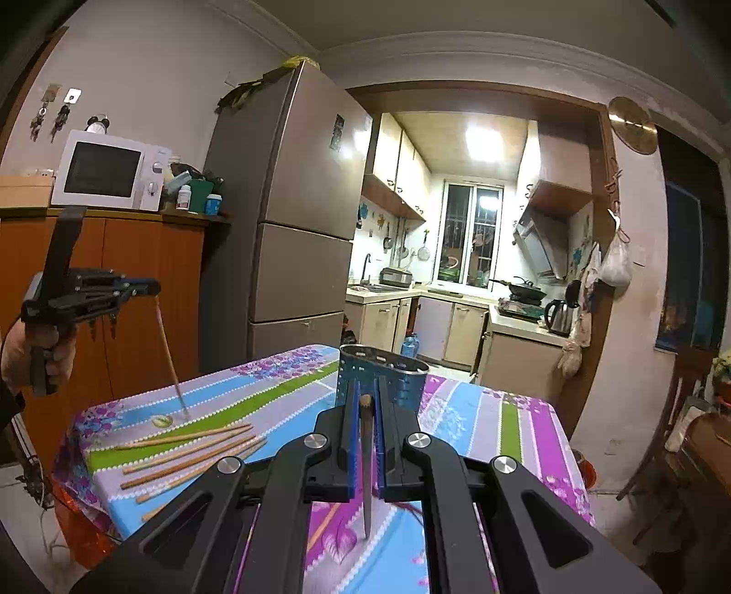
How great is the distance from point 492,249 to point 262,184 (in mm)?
3070

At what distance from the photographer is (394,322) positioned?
7.861ft

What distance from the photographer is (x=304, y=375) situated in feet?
2.15

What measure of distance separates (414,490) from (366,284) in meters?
2.62

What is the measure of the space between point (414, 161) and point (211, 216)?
2.31 m

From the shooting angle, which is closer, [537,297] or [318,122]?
[318,122]

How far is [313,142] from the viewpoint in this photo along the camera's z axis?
932 mm

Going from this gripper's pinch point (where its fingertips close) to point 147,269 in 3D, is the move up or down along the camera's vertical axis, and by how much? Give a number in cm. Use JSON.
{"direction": "up", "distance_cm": 17.5}

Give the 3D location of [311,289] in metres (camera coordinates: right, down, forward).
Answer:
(-0.216, -0.090, 1.138)

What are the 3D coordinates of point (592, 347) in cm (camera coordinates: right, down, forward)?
(110.4, 17.4, 102.5)

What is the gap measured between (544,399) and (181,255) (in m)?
1.92

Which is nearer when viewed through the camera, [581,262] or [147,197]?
[147,197]

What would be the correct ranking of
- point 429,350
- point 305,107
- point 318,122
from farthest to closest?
point 429,350 > point 318,122 > point 305,107

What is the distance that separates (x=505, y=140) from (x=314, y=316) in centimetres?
225.6

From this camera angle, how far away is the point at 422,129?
84.44 inches

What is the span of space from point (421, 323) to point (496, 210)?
174.0cm

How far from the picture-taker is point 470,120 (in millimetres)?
1785

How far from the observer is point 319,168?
100.2 centimetres

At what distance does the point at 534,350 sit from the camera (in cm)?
135.1

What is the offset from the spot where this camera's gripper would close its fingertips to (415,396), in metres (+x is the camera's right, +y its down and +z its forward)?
(0.076, 0.091, 0.276)

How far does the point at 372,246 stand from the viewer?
2995 millimetres

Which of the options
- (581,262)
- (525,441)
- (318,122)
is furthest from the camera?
(581,262)

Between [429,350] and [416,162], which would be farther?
[429,350]

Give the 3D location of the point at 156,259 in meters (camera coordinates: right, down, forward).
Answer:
(-0.699, -0.174, 0.750)

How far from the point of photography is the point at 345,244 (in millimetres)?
1279

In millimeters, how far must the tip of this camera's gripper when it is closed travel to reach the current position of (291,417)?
389

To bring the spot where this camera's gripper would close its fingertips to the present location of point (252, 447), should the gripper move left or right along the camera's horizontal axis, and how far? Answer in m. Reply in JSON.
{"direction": "left", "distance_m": 0.166}
